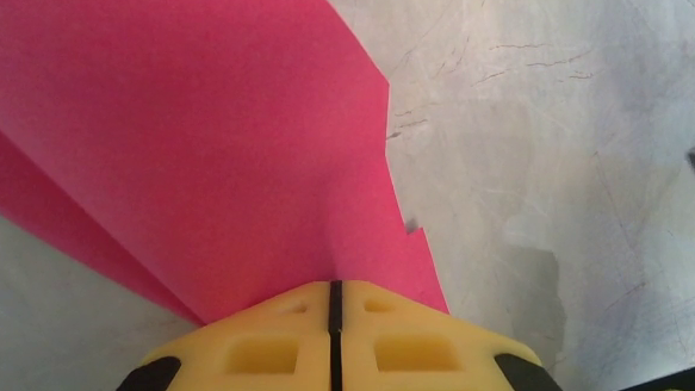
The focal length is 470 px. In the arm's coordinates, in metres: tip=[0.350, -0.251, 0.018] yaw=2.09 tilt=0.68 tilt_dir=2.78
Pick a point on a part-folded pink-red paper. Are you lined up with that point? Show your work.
Part-folded pink-red paper: pixel (172, 110)
Going straight down, the gripper lands at: (334, 306)
Offset right in the image ≈ -0.031 m
Offset up in the image ≈ 0.039 m
Image right, in the arm's axes = (cos(yaw), sin(yaw)) = (cos(2.09), sin(2.09)) = (-0.496, 0.868)
Image up, in the arm's axes = (-sin(yaw), cos(yaw)) = (-0.868, -0.496)
Move = offset right * image right + offset up * image up = -0.031 * (-0.496, 0.868) + 0.039 * (-0.868, -0.496) = (-0.018, -0.046) m
Goal = tip + move = (0.350, -0.251) + (-0.018, -0.046) = (0.332, -0.297) m
Length of the move = sqrt((-0.018)^2 + (-0.046)^2) = 0.049 m
Lined up (within 0.02 m)? 0.049 >= 0.02, so no
